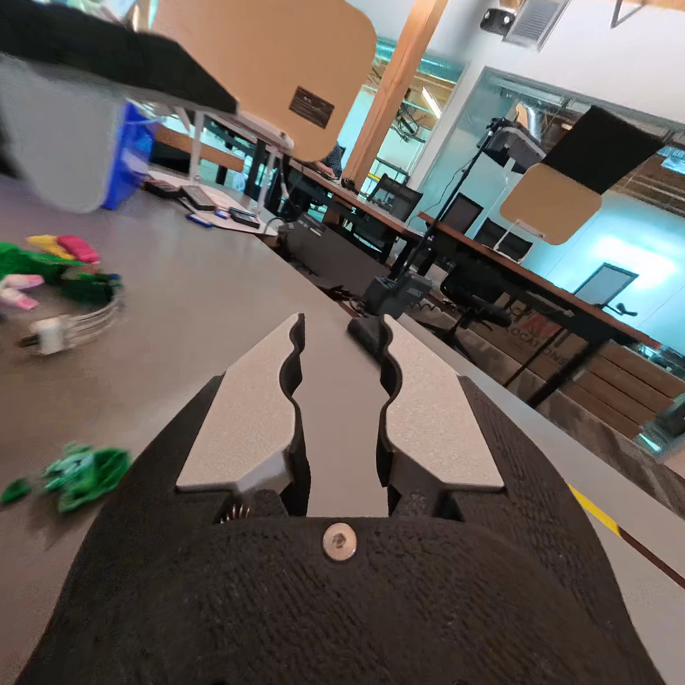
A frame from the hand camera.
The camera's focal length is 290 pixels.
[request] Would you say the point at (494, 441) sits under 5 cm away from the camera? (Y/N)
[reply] N
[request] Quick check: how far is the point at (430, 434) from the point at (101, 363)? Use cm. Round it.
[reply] 21 cm
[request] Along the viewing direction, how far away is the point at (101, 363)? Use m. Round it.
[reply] 0.19 m
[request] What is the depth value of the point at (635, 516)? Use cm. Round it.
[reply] 34 cm
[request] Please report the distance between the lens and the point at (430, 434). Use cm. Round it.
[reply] 7 cm
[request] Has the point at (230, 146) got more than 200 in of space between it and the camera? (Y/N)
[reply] N
